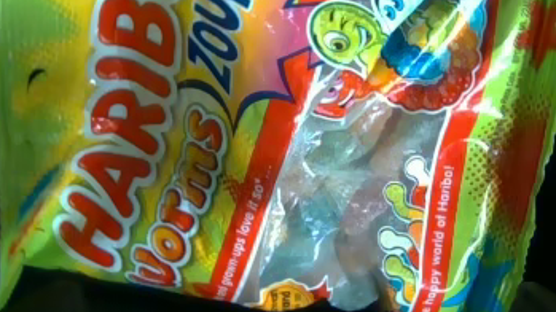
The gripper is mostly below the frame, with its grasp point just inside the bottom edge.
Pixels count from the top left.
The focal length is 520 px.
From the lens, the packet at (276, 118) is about 5.3 in away.
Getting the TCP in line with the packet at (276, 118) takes 0.1 in to the left and 0.6 in up.
